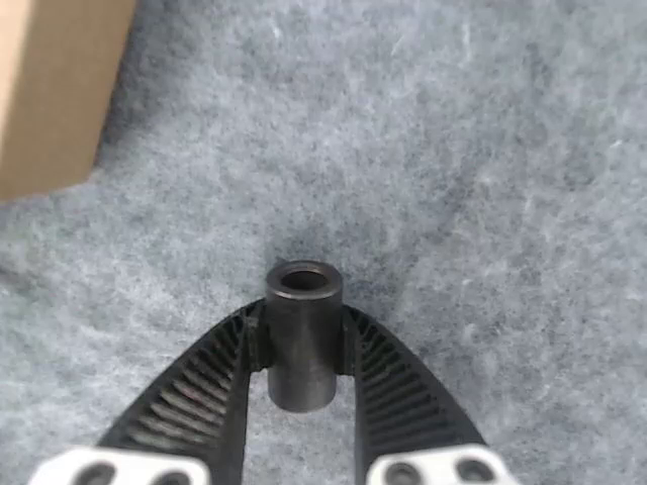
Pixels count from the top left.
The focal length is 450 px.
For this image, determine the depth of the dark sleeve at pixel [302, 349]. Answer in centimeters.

approximately 11 centimeters

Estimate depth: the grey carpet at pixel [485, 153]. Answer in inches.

approximately 5 inches

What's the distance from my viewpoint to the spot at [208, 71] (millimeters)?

approximately 116 millimeters

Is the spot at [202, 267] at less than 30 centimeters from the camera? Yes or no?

yes

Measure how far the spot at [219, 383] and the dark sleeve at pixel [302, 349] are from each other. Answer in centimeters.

approximately 2 centimeters

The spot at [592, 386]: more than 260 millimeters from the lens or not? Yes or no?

no

